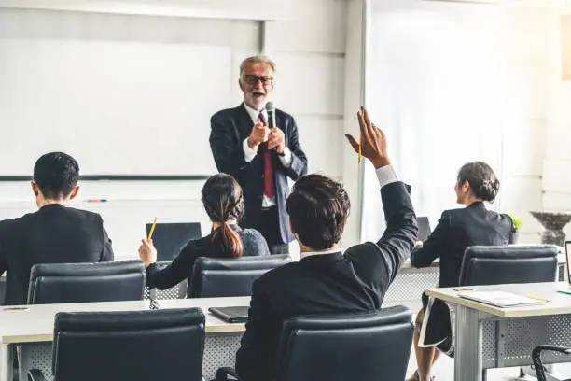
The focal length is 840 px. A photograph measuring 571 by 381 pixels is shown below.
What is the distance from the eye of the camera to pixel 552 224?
5.51m

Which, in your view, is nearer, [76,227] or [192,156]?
[76,227]

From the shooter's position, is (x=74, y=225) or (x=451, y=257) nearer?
(x=74, y=225)

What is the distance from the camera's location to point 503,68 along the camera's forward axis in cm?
752

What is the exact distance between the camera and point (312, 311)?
2176 mm

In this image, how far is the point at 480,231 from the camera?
417cm

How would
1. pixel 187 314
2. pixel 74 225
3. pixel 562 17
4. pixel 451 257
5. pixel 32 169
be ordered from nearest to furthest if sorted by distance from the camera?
1. pixel 187 314
2. pixel 74 225
3. pixel 451 257
4. pixel 32 169
5. pixel 562 17

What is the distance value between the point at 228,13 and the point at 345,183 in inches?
67.5

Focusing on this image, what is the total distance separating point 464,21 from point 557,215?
7.43ft

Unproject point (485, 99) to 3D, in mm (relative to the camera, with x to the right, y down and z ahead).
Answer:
(1697, -772, 7145)

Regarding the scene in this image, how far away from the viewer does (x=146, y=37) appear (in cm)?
638

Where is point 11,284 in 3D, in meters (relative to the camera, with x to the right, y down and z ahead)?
(-1.08, 0.37, 3.34)

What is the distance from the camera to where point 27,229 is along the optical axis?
3279 millimetres

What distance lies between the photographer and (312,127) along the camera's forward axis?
699 centimetres

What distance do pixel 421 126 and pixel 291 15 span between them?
1.40m

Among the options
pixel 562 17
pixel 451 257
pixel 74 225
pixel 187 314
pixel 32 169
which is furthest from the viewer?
pixel 562 17

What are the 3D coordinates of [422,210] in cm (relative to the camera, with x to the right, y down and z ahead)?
(114, 17, 704)

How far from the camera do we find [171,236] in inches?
165

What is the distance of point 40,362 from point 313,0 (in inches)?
188

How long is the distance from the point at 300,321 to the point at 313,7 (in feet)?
16.9

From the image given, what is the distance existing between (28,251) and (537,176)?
552 cm

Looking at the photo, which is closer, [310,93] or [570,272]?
[570,272]

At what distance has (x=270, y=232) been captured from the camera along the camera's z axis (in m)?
4.37
